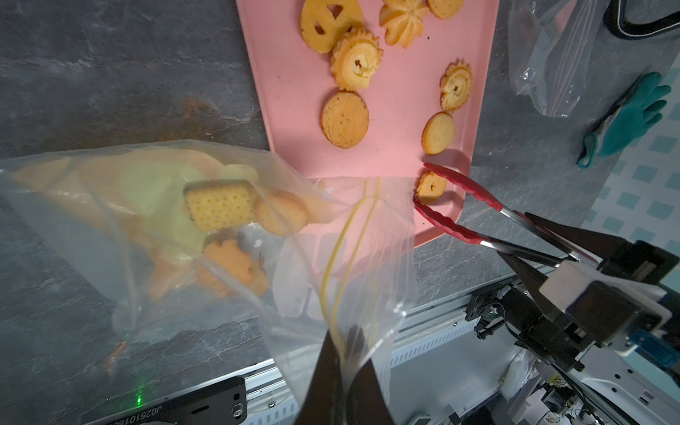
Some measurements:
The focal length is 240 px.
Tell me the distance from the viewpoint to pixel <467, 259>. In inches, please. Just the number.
15.5

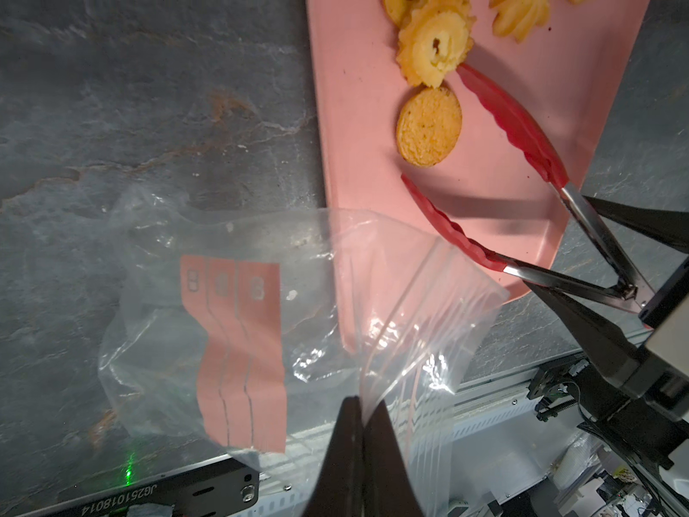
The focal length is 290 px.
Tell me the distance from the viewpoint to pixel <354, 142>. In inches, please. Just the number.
6.2

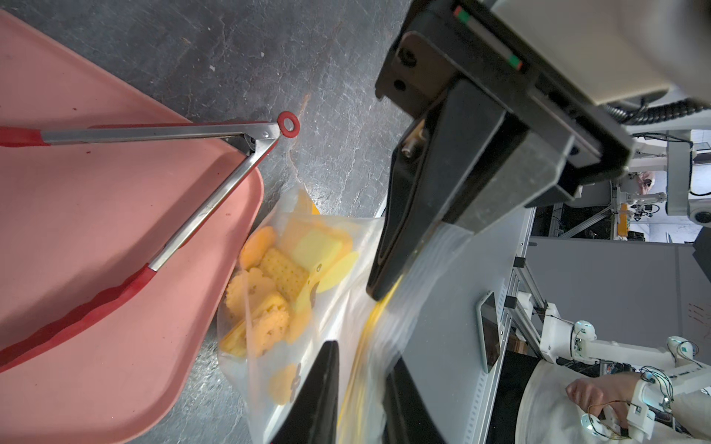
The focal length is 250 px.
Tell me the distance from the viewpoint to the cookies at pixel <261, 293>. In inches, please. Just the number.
7.9

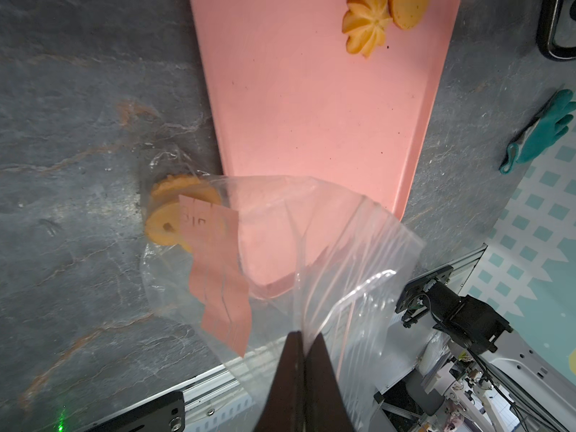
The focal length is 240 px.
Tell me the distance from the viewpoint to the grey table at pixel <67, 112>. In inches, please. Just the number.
4.9

